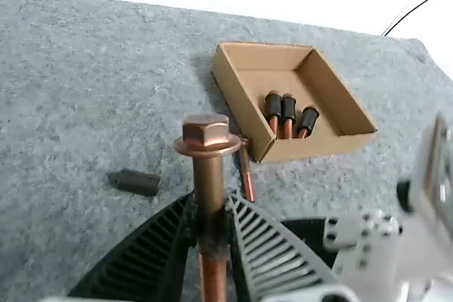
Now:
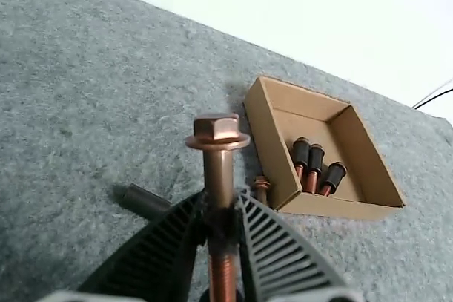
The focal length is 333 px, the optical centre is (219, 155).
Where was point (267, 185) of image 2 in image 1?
[246, 142]
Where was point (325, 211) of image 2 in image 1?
[306, 153]
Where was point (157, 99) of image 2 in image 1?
[129, 87]
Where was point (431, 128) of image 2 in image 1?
[403, 51]
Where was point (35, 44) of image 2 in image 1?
[6, 65]
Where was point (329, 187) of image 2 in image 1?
[305, 130]
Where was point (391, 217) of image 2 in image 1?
[369, 144]
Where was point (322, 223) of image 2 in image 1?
[304, 164]
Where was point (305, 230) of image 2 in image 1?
[289, 173]
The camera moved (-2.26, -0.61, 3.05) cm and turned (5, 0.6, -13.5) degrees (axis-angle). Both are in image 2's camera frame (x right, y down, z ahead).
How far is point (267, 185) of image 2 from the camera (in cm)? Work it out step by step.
Same point in image 1: (246, 142)
Lens distortion: small
With the camera's turn undone = (246, 142) rotated by (-5, -0.6, 13.5) degrees = (241, 177)
Disparity in x = 241 - 267 = -26 px
Pixels from centre = 241 - 219 = 22 px
Depth = (focal length * move right - pixels from centre * move ahead) / disparity = (333 * (-2.26) - 22 * 3.05) / (-26) = (-752.58 - 67.1) / (-26) = -819.68 / (-26) = 31.5 cm
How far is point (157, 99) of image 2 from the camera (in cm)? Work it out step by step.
Same point in image 1: (129, 87)
Lens distortion: small
With the camera's turn undone = (129, 87) rotated by (-5, -0.6, 13.5) degrees = (142, 97)
Disparity in x = 142 - 157 = -15 px
Pixels from centre = 142 - 219 = -77 px
Depth = (focal length * move right - pixels from centre * move ahead) / disparity = (333 * (-2.26) - (-77) * 3.05) / (-15) = (-752.58 - (-234.85)) / (-15) = -517.73 / (-15) = 34.5 cm
